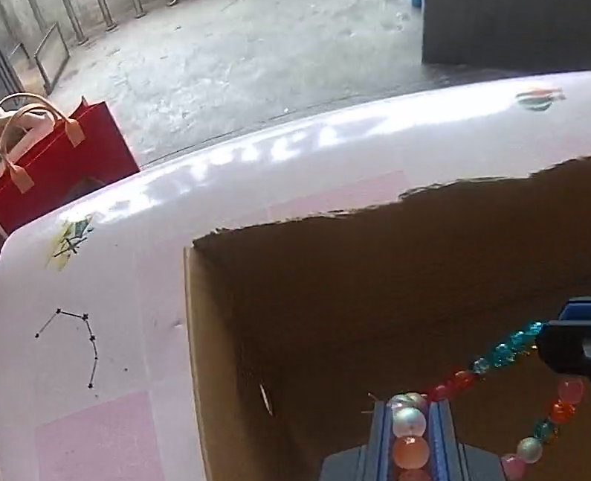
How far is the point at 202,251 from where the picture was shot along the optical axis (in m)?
0.164

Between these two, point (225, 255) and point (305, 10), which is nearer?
point (225, 255)

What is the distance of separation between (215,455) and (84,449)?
0.578 feet

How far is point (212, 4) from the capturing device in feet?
5.884

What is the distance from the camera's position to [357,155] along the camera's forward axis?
0.336m

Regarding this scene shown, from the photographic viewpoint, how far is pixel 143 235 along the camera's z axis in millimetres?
328

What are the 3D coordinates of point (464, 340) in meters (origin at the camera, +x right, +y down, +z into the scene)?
(0.091, 0.053, 0.230)

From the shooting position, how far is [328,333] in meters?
0.223

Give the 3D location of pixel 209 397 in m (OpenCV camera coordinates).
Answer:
(-0.028, 0.046, 0.133)

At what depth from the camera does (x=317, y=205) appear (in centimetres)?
31.2

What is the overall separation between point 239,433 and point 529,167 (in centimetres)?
27.1

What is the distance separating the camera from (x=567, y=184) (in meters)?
0.168

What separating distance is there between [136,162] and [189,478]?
3.682 feet

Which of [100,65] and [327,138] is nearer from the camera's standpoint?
[327,138]

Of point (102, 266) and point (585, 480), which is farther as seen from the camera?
point (102, 266)

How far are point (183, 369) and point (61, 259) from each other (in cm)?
15.4

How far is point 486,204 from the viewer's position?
6.72 inches

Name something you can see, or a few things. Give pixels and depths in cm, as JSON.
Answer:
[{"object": "pink-and-white table", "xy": [99, 357], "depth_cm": 27.7}, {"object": "open cardboard box", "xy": [329, 290], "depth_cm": 19.6}, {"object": "grey cabinet", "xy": [522, 0], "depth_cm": 100.4}, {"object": "red bag", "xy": [54, 171], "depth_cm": 93.4}]
